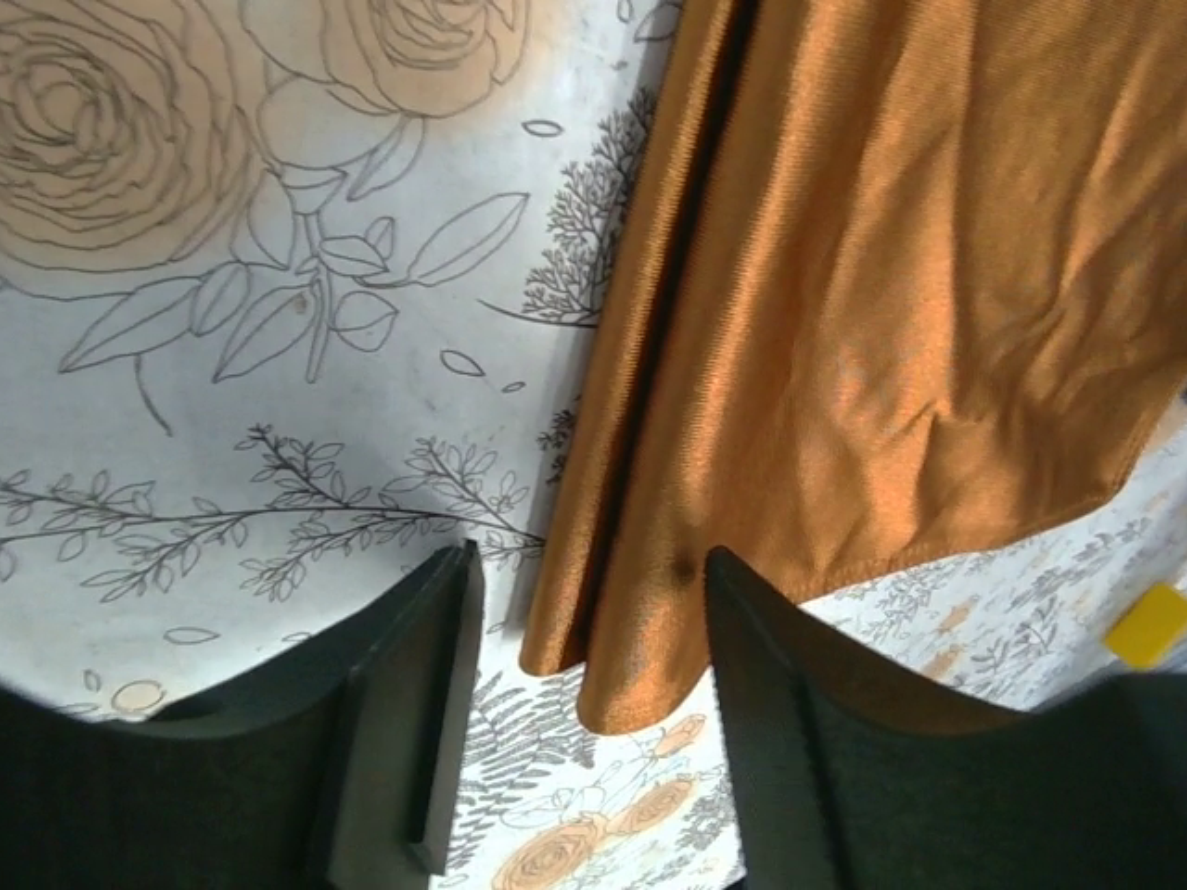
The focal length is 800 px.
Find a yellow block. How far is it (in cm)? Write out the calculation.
Location: (1158, 620)
Opposite edges: (1124, 659), (1181, 593)
Apparent size = sqrt((1181 - 1124)**2 + (659 - 593)**2) = 87 px
Physical size ~ 5.0 cm
Distance from the camera = focal length * physical size / apparent size = 800 * 5.0 / 87 = 46.0 cm
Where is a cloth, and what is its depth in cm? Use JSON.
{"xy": [972, 190], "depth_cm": 16.2}
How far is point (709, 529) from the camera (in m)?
0.163
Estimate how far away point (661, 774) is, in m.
0.256
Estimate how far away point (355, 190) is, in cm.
10.2
